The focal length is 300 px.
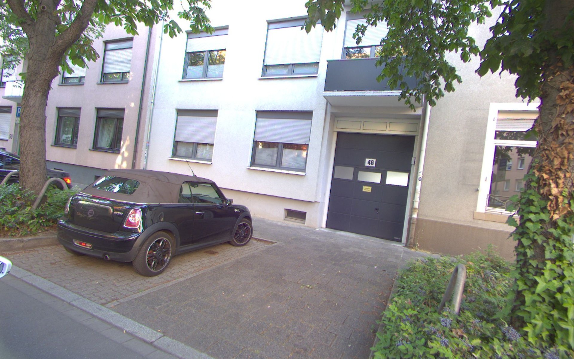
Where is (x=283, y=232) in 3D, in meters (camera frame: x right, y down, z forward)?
(-0.14, 1.19, 8.12)

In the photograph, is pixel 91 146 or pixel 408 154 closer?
pixel 408 154

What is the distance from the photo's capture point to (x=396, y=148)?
28.9 feet

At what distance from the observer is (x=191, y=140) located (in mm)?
11387

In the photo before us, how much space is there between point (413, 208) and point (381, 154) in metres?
1.88

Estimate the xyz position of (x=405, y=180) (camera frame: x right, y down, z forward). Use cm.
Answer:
(345, -19, 870)

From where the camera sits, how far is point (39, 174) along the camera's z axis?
5230mm

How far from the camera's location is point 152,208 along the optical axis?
413 cm

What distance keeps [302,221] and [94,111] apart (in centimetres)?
1143

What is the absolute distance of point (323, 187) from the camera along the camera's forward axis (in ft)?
30.3

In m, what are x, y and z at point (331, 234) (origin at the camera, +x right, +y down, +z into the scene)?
(1.28, 1.31, 8.62)

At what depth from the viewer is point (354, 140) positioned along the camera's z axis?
30.6 feet

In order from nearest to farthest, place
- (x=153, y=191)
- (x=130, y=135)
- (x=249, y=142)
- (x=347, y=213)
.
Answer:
(x=153, y=191) → (x=347, y=213) → (x=249, y=142) → (x=130, y=135)

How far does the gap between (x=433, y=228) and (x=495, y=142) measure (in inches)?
99.7

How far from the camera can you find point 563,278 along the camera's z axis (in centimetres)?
215

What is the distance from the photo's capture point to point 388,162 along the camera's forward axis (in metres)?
8.91

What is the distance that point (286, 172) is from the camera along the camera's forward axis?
30.9ft

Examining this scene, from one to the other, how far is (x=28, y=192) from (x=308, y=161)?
6.61 metres

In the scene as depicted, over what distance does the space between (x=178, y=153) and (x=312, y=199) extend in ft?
19.8

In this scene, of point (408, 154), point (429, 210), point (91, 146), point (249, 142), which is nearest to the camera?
point (429, 210)

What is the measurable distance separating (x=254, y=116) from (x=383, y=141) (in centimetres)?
432

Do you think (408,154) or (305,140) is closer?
(408,154)
